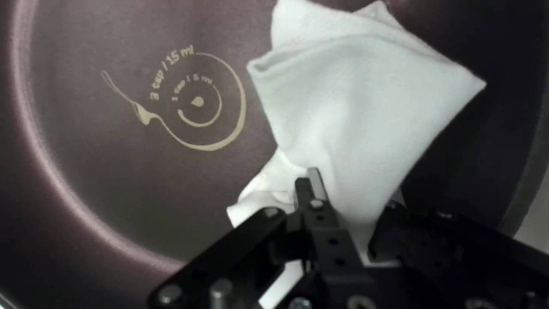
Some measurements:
Where along the depth axis is the cloth at column 364, row 98, counting from the camera? around 13.6 centimetres
Where along the depth axis is point column 251, row 30, counting from the camera? around 17.3 centimetres
Where along the depth axis is point column 125, row 51, counting from the camera? around 18.7 centimetres
Where along the depth axis is point column 135, row 214, counting from the camera? around 21.5 centimetres
Where along the depth axis is point column 46, row 210, counting from the camera? around 21.9 centimetres
